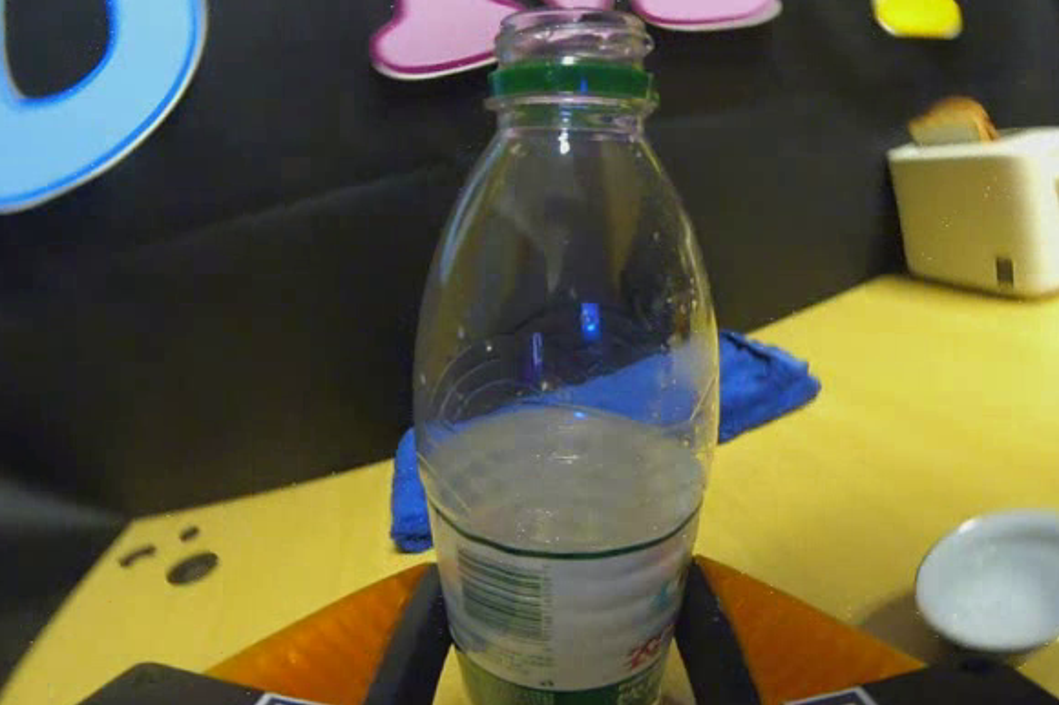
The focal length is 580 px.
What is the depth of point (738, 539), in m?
0.29
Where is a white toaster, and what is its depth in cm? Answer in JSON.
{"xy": [994, 194], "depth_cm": 41.3}
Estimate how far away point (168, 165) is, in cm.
34.1
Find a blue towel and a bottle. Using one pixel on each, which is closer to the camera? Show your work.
Blue towel: at (767, 382), depth ~ 41.8 cm
Bottle: at (565, 336), depth ~ 9.1 cm
Comparison: 9.1 < 41.8
Closer to the camera: bottle
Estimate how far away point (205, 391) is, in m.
0.40
